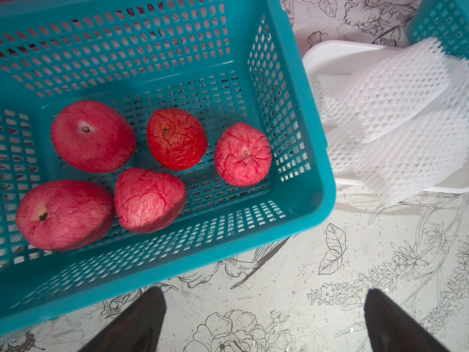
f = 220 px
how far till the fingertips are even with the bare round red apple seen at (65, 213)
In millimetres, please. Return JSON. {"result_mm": 112}
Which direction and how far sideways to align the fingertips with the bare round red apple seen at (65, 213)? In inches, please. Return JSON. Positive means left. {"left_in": 7.6}
